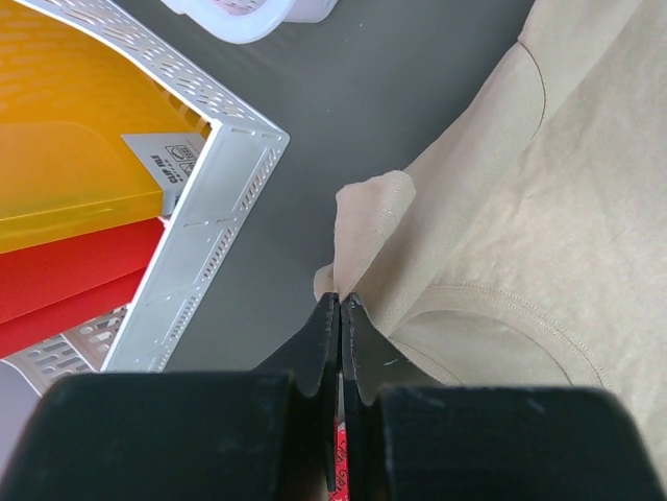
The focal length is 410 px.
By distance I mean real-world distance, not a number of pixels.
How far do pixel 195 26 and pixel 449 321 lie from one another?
1.086 ft

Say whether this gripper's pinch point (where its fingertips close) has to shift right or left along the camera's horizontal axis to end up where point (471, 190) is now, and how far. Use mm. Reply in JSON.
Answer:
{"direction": "right", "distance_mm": 76}

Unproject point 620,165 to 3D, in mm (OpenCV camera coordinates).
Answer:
(174, -53, 249)

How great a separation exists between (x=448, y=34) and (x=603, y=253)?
0.583 feet

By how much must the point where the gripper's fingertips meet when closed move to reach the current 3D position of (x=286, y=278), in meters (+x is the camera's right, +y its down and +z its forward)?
(-0.047, 0.004, 0.209)

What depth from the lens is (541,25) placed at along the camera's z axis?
0.231 meters

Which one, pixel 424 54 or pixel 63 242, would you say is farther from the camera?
pixel 424 54

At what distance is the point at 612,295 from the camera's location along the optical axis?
26.2 cm

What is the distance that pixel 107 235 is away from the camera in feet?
0.906

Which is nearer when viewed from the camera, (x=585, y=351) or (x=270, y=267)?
(x=585, y=351)

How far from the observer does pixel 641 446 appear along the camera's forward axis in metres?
0.032

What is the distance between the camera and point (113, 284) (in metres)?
0.296

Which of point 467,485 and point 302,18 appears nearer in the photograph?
point 467,485

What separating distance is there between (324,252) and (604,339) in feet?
0.689

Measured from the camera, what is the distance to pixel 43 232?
0.687 ft

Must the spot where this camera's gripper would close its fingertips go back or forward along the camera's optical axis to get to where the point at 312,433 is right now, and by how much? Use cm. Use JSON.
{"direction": "back", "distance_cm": 9.7}

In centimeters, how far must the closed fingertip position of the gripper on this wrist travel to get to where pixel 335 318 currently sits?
3.5

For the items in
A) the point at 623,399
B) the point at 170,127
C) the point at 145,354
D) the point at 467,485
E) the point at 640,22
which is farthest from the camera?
the point at 145,354

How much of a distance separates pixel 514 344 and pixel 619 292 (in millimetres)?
75

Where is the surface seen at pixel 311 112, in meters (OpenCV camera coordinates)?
(-0.022, -0.111, 0.324)

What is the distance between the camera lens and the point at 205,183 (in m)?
0.282

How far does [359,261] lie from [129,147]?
0.207m

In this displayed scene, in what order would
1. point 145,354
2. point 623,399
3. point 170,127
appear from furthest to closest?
point 145,354 > point 170,127 > point 623,399

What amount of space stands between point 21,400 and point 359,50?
48.5 cm

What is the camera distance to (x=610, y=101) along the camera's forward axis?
24.6 cm

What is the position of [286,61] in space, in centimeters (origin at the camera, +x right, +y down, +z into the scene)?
(-4.2, -15.3, 32.6)

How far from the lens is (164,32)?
1.214 feet
